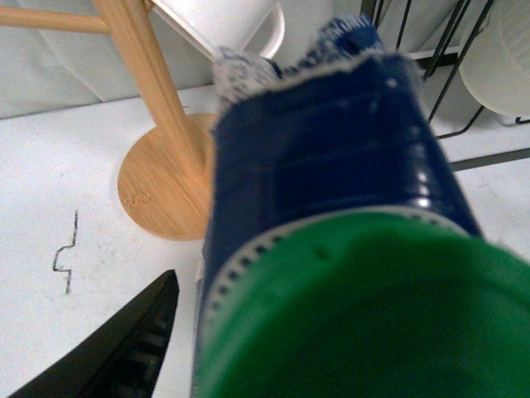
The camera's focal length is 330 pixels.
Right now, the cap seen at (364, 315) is 2.8 cm from the gripper tips.
